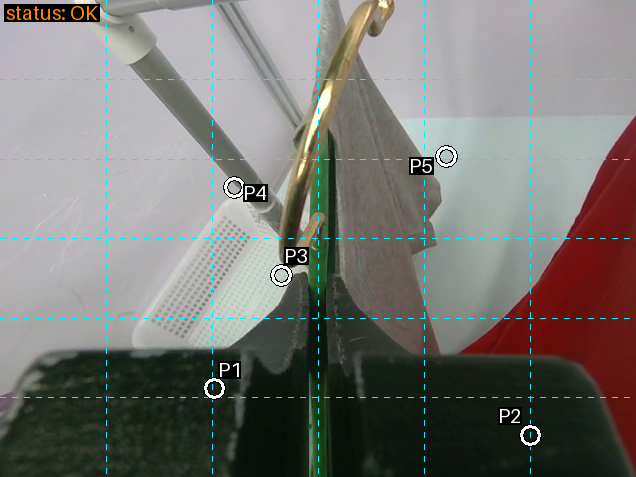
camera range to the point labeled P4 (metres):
0.91
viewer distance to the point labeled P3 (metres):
0.79
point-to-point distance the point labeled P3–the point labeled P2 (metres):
0.77
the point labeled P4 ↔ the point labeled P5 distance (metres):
0.48
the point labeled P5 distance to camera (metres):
0.77
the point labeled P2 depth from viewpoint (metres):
0.03
